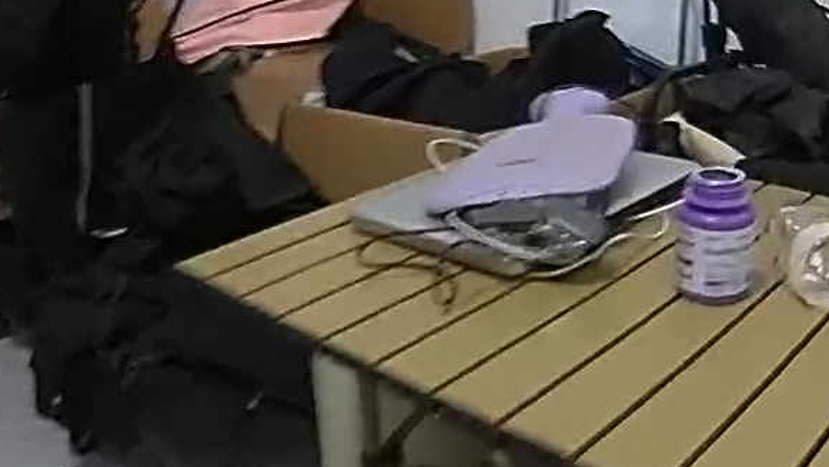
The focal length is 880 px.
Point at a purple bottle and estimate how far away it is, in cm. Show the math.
Location: (719, 227)
Edge pixels: (717, 169), (717, 303)
Apparent size = 303 - 169 = 134 px
True size ≈ 10.4 cm
Distance = focal length · true size / apparent size = 880 · 10.4 / 134 = 68.3 cm
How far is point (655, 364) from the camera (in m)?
0.59
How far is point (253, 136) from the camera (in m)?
1.27
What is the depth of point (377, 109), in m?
1.32
